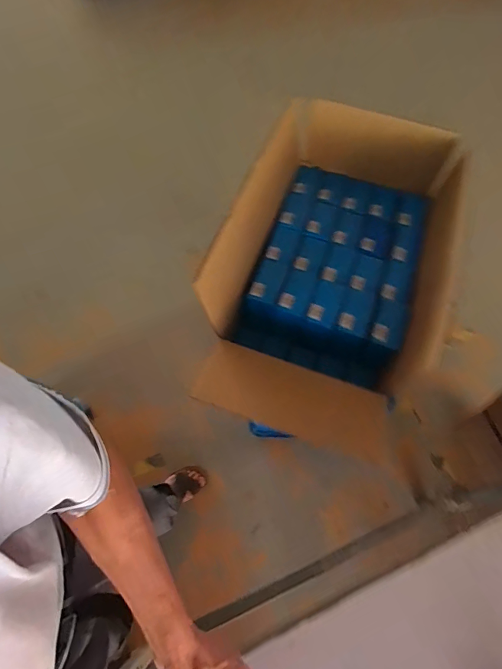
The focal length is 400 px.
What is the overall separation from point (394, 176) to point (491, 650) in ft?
3.614

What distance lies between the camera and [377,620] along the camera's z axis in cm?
58.3

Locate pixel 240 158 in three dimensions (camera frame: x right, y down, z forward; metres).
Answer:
(-0.023, -0.373, 0.836)

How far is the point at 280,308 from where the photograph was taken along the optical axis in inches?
36.47

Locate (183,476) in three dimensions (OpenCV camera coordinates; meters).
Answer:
(-0.220, 0.462, 1.300)

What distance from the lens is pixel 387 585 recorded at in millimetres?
603

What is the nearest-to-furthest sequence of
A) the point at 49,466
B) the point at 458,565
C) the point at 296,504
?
the point at 49,466
the point at 458,565
the point at 296,504

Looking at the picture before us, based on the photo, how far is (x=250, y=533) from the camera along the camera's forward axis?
50.10 inches

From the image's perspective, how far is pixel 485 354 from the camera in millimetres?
1196

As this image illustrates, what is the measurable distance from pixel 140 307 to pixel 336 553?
35.22 inches

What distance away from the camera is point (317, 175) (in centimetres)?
111.0

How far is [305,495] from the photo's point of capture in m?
1.329

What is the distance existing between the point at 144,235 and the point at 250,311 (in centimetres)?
30.1

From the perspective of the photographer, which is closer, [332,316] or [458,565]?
[458,565]

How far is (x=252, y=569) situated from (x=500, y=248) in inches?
45.08

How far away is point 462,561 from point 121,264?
89.6 cm

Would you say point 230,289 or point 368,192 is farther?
point 368,192

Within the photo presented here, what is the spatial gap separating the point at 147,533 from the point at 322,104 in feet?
3.420

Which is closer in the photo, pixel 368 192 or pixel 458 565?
pixel 458 565

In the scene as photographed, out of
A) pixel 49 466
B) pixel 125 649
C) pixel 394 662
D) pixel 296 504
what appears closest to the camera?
pixel 49 466

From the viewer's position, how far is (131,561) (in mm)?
389

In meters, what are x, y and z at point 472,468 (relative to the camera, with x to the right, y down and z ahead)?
(0.726, 0.438, 1.296)

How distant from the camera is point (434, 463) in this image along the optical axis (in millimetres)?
1381
